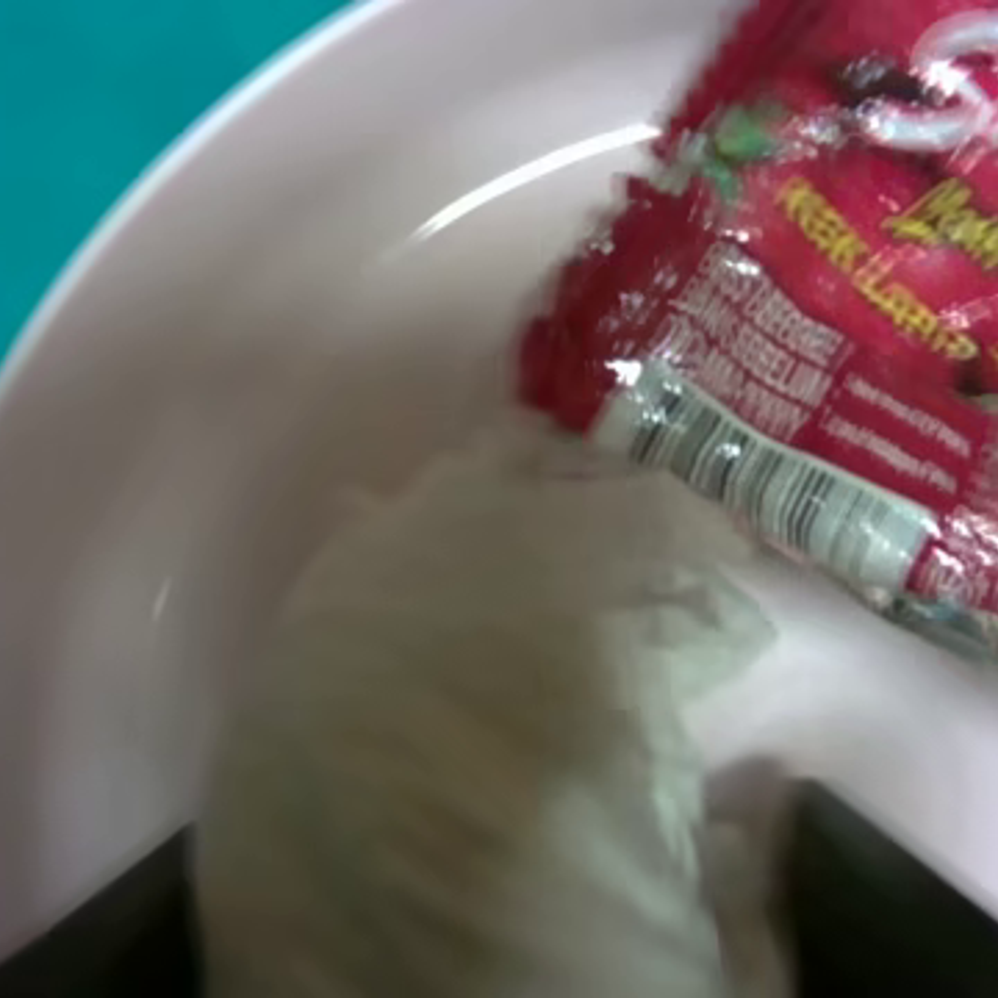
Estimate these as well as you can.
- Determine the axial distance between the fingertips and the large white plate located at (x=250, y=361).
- 1.9 centimeters.
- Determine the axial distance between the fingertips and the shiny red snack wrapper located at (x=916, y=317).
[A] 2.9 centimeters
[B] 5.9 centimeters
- A
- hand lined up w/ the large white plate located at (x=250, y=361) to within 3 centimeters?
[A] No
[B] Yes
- A
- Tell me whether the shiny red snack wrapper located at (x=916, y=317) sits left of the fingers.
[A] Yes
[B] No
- B
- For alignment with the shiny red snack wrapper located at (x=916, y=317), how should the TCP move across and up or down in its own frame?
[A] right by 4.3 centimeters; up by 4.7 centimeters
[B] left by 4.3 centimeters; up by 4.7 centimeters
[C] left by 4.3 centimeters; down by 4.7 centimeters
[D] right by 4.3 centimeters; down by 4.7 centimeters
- A
